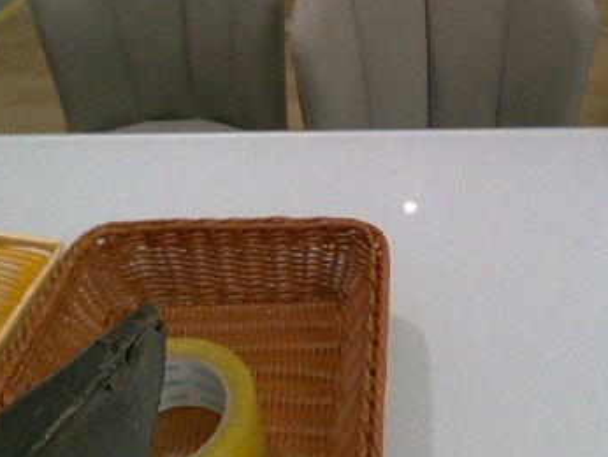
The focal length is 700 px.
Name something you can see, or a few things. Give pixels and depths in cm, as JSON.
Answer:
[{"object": "brown basket", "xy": [310, 271], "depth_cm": 56.0}]

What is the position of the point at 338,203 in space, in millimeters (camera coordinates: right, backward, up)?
(36, -714, 26)

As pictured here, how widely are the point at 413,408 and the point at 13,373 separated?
263 millimetres

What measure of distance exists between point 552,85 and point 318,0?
36.9cm

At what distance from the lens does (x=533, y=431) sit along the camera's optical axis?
1.571ft

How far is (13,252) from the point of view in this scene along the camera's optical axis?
1.950 ft

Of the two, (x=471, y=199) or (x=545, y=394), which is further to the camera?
(x=471, y=199)

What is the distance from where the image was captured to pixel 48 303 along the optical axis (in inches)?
20.41

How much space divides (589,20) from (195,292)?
2.314 feet

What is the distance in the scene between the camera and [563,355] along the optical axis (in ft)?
1.734

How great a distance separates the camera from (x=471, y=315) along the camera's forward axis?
56.6 cm

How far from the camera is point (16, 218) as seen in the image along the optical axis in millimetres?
731

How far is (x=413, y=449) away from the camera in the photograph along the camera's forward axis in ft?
1.551

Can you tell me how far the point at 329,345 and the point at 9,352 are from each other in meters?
0.214

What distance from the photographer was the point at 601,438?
470mm

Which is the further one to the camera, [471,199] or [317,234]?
[471,199]

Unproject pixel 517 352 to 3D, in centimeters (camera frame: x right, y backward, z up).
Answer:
(16.5, -53.2, -9.6)

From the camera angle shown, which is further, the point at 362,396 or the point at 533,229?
the point at 533,229
